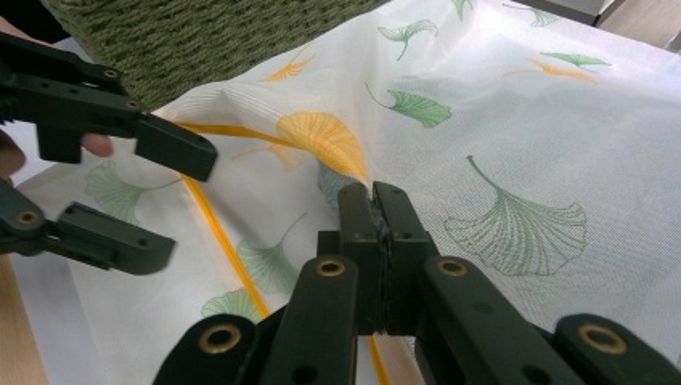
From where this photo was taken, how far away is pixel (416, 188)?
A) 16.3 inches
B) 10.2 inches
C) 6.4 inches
B
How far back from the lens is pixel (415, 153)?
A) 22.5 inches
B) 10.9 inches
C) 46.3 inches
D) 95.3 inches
B
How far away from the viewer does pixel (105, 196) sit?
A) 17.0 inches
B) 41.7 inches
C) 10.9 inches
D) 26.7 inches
C
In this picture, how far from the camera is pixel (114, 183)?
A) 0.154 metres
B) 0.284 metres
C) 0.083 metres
B
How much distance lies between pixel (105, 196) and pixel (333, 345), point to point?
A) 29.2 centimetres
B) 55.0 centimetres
A
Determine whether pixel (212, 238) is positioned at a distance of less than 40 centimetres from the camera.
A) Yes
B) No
A
